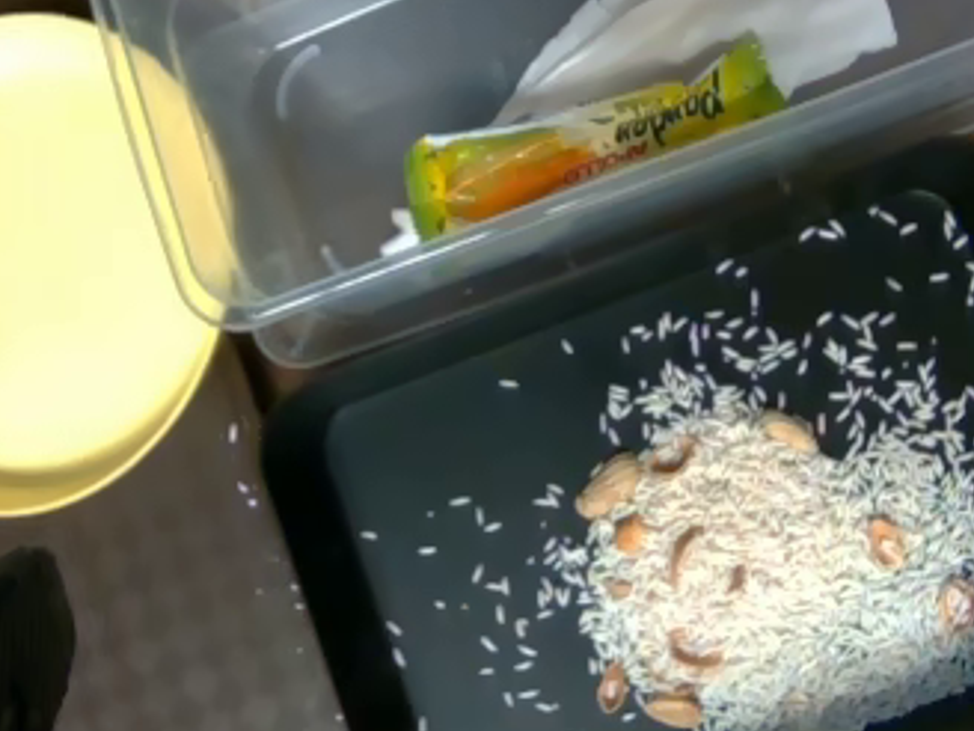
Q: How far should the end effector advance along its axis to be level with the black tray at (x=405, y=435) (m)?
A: Approximately 0.229 m
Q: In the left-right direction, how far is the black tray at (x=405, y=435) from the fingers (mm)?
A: Left by 48 mm
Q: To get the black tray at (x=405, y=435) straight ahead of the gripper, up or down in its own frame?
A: Down
